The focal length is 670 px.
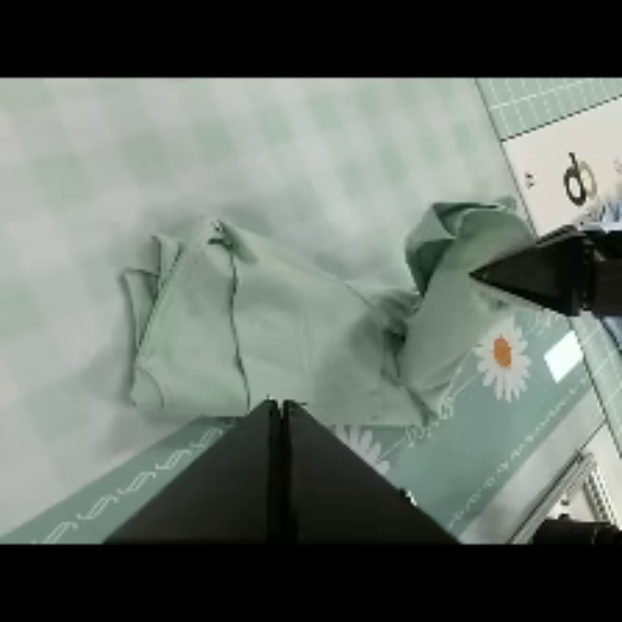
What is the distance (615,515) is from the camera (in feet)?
2.956

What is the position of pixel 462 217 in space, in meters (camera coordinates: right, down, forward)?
(0.135, -0.081, 0.522)

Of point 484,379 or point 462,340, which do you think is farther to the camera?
point 484,379

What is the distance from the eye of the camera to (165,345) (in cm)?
53.5

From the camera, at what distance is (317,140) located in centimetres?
68.6

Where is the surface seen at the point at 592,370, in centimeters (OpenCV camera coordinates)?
(43.6, 7.0, 95.8)

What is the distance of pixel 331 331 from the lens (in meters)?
0.651

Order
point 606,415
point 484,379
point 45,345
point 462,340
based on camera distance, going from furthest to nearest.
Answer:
point 606,415
point 484,379
point 462,340
point 45,345

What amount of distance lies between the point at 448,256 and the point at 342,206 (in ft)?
0.572

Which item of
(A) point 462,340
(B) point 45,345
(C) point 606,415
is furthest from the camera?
(C) point 606,415

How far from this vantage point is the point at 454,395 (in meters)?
0.752

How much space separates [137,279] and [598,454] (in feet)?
2.328

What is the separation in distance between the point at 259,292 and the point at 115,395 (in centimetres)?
16.6

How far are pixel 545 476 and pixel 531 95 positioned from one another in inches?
22.23

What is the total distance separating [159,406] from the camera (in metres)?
0.523

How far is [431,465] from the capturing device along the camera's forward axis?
708mm

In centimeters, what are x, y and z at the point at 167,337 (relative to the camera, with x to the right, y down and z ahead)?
(-9.8, 1.3, 53.9)

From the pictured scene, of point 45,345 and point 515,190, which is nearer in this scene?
point 45,345

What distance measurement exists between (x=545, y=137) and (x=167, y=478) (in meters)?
0.810

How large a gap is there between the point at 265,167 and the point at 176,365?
0.217m

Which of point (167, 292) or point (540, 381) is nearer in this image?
point (167, 292)

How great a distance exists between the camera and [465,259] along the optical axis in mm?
538

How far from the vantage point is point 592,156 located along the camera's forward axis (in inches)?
44.25
